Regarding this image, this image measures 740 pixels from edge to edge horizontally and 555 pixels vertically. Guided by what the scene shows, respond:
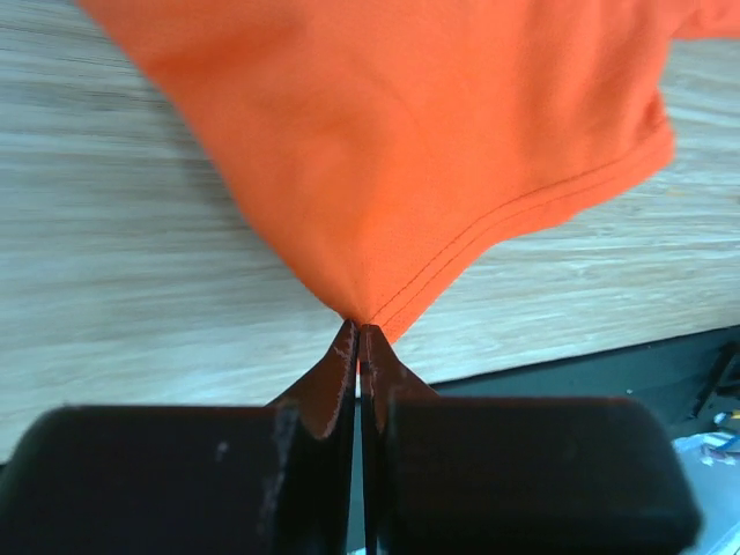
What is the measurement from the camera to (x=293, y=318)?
0.162 meters

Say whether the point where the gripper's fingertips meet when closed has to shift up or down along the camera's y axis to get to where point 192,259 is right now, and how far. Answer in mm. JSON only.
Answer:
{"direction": "up", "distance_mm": 24}

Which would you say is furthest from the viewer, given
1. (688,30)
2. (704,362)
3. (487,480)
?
(704,362)

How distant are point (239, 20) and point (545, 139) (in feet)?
0.381

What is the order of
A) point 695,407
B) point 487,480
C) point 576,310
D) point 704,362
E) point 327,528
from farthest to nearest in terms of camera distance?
point 695,407 > point 704,362 > point 576,310 > point 327,528 > point 487,480

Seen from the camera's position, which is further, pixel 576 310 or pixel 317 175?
pixel 576 310

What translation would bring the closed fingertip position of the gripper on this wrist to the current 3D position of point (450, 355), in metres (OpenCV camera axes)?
(0.040, 0.016, 0.059)

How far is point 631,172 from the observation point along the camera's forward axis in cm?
19.4

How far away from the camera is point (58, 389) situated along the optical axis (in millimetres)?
139

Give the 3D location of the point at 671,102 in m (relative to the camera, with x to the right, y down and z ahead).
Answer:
(0.127, -0.075, 0.189)

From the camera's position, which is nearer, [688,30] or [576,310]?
[688,30]

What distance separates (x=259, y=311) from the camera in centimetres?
15.5

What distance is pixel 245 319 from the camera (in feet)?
0.507

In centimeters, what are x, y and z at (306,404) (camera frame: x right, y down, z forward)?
(-1.2, 2.3, 8.4)

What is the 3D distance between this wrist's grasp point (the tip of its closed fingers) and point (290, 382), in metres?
0.044

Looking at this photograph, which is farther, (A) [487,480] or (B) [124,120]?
(B) [124,120]

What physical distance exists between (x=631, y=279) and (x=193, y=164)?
0.222 meters

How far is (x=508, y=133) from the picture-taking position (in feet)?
0.547

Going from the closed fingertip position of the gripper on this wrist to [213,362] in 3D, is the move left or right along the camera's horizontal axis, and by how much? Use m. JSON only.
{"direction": "left", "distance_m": 0.051}

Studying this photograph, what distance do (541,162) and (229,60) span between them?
0.393ft

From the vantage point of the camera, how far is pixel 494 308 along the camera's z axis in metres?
0.205

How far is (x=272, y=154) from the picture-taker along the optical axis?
13.1 cm

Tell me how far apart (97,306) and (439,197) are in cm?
11.7

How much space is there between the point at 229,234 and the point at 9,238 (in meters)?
0.055

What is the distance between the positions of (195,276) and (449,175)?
0.093 m

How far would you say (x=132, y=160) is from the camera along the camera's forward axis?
118mm

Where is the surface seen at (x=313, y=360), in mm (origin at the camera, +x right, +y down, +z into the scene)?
(-22, 31, 175)
